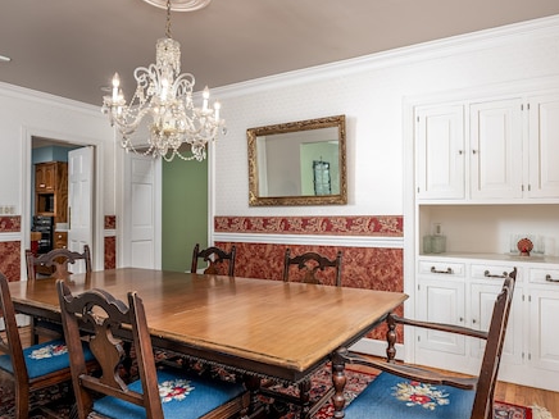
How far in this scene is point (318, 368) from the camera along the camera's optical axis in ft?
4.78

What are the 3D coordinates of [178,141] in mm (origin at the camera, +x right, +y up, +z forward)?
(-616, 428, 2554)

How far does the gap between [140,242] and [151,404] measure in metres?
4.30

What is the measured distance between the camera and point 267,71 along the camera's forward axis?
3.71 meters

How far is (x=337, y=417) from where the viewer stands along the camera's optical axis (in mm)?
1510

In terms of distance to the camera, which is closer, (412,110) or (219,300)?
(219,300)

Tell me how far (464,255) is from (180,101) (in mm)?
2343

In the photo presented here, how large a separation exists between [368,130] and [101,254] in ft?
11.9

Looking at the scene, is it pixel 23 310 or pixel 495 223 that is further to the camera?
pixel 495 223

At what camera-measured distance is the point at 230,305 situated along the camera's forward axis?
2036mm

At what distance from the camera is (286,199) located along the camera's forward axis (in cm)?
381

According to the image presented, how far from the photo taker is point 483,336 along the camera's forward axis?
60.2 inches

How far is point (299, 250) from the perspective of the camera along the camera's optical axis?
375 cm

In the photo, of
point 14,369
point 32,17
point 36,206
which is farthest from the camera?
point 36,206

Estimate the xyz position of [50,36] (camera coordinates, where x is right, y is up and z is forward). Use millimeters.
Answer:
(-1655, 1274, 3088)

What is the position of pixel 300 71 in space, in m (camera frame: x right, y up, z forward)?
(0.21, 1.30, 3.66)

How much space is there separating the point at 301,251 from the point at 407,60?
193 cm

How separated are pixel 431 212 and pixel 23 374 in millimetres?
2898

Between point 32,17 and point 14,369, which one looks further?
point 32,17

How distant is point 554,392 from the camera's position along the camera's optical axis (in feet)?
8.07

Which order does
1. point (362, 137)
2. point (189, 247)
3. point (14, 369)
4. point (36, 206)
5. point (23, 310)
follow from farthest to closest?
1. point (36, 206)
2. point (189, 247)
3. point (362, 137)
4. point (23, 310)
5. point (14, 369)

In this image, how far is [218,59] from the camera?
3450 mm

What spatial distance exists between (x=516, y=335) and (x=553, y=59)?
1944mm
